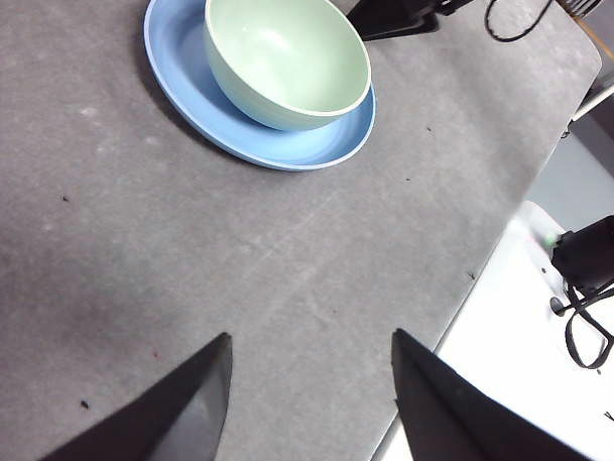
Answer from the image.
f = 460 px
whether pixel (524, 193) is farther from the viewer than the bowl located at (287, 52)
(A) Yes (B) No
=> (A)
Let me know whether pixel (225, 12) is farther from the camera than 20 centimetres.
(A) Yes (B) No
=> (A)
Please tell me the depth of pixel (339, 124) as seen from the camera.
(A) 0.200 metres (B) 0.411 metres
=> (B)
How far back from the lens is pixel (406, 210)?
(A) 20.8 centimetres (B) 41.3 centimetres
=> (B)
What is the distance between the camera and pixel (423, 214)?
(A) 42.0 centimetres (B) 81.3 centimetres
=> (A)
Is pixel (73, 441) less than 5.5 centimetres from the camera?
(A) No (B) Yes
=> (A)
